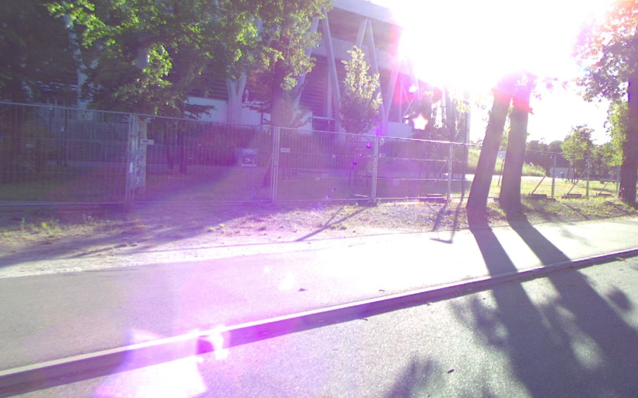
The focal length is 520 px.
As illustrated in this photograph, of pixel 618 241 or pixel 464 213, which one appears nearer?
pixel 618 241

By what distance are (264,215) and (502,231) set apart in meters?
4.97

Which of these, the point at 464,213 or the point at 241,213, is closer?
the point at 241,213

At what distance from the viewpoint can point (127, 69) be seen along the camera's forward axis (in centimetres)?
1450

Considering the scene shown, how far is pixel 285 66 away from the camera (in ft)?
63.3

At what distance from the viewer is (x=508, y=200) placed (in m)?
15.8

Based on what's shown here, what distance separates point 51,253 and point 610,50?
22.1 metres

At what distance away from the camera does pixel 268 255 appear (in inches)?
280

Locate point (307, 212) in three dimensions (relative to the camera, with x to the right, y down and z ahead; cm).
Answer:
(-24, 31, 1214)

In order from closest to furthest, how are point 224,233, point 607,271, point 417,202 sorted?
point 607,271 → point 224,233 → point 417,202

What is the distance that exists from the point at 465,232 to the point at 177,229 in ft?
17.8

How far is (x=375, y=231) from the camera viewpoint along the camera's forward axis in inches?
383

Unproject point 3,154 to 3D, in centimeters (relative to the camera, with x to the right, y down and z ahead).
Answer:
(-1098, -149, 1865)

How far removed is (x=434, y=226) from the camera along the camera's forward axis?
11.1 metres

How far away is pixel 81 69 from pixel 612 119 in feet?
72.4

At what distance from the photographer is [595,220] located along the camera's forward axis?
1412cm

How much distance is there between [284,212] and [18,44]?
43.8ft

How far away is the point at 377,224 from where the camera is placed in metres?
10.9

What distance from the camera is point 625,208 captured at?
18045 millimetres

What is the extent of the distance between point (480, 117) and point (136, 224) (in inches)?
337

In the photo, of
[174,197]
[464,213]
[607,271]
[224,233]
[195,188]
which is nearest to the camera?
[607,271]

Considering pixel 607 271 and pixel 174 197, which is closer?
pixel 607 271

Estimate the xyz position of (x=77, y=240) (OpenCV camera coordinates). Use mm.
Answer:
(-3374, 554, 7503)
